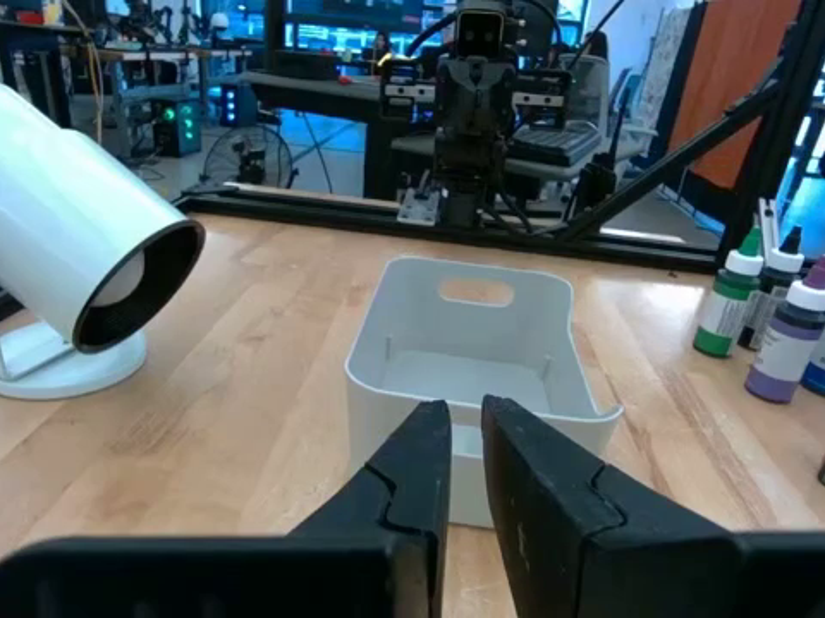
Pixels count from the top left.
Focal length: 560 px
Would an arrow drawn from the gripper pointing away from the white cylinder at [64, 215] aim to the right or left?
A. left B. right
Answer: B.
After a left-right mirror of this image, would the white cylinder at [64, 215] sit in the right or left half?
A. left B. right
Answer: B.
